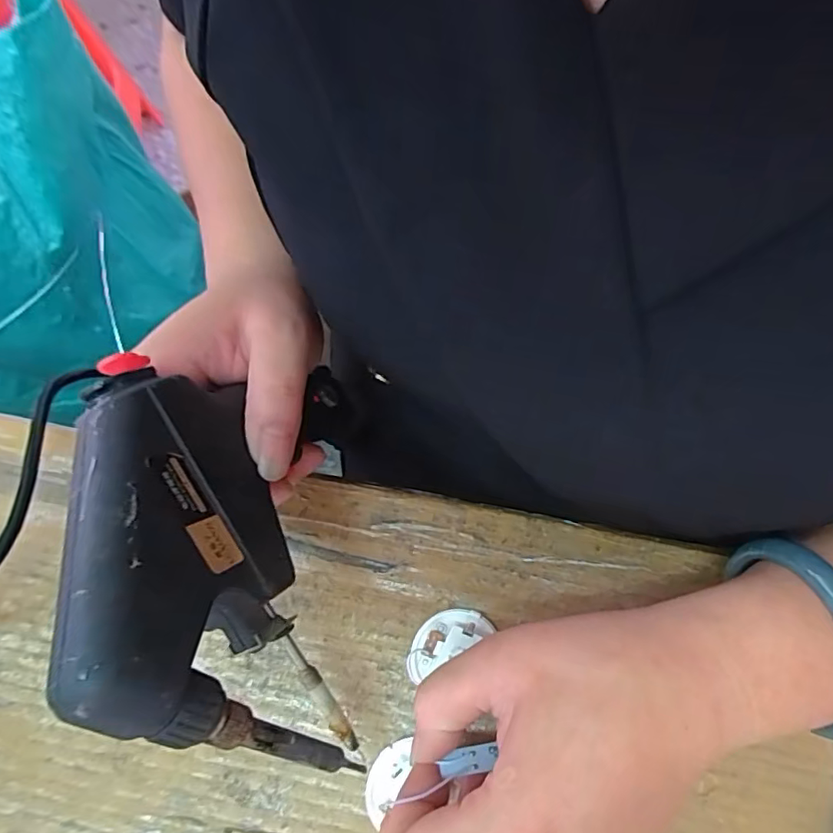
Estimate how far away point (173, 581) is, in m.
0.15
